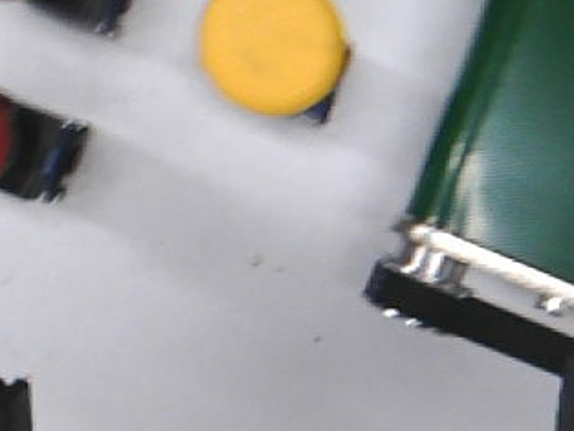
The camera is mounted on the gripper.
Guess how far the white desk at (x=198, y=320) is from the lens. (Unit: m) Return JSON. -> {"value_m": 0.311}
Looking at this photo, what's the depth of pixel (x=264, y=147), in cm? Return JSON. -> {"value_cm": 30.7}
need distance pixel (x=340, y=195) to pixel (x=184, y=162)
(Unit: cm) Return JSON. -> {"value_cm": 5.4}
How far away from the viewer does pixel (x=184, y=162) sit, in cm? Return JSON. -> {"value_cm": 30.9}
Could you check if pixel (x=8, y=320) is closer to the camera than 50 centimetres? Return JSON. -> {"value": true}
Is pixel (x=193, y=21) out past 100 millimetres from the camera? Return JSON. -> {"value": true}
